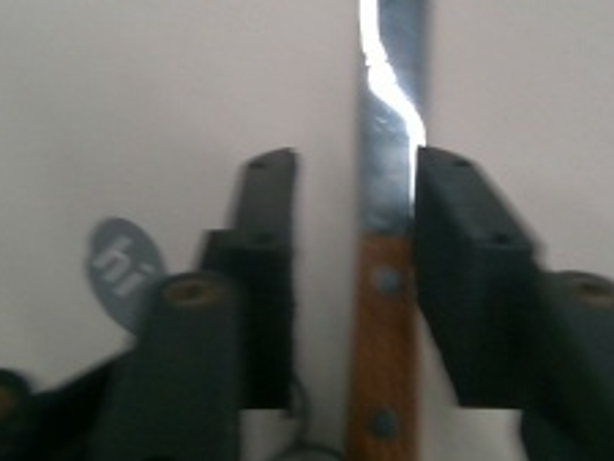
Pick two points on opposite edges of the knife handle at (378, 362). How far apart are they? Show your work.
Actual size ~ 1.1 cm
Opposite edges: (353, 362), (416, 362)
Apparent size = 416 - 353 = 63 px
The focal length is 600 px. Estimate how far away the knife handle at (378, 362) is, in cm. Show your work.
Distance = focal length * actual size / apparent size = 600 * 1.1 / 63 = 10.5 cm
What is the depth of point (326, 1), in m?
0.152
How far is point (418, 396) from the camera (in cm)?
10.8
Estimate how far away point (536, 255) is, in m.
0.073
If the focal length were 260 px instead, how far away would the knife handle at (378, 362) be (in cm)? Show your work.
Distance = focal length * actual size / apparent size = 260 * 1.1 / 63 = 4.5 cm
